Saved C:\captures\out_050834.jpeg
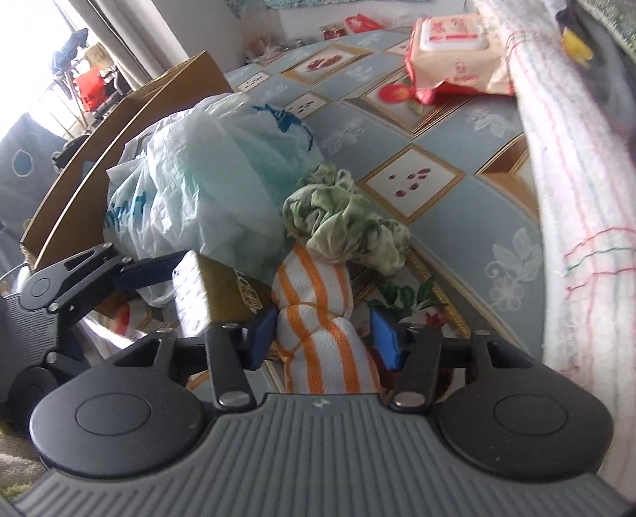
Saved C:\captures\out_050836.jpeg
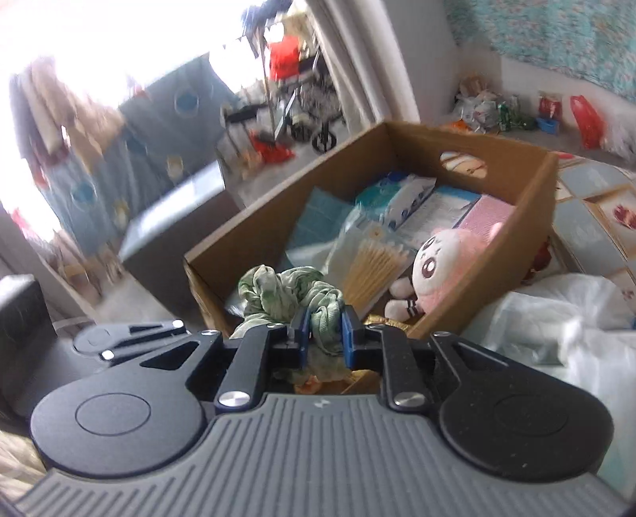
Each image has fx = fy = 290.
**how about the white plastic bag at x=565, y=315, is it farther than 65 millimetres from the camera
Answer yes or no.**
Yes

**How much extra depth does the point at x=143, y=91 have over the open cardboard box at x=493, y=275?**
Approx. 1583 millimetres

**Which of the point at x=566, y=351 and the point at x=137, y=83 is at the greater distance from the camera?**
The point at x=137, y=83

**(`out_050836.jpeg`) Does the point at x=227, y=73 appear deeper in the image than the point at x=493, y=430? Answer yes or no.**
Yes

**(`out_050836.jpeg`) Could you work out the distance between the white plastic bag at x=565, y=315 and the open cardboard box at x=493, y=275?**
Approx. 73 millimetres

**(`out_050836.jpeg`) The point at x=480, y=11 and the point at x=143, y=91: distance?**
Approx. 2437 millimetres

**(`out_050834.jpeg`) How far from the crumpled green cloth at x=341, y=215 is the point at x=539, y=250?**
Approx. 144 millimetres

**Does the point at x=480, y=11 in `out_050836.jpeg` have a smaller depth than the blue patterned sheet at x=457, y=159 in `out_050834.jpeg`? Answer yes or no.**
No

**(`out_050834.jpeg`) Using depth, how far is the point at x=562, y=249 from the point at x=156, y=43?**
Approx. 2020 millimetres

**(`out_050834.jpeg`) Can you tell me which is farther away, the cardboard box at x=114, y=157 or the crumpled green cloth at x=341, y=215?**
The cardboard box

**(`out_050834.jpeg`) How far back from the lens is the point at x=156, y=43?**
Approx. 1284 millimetres

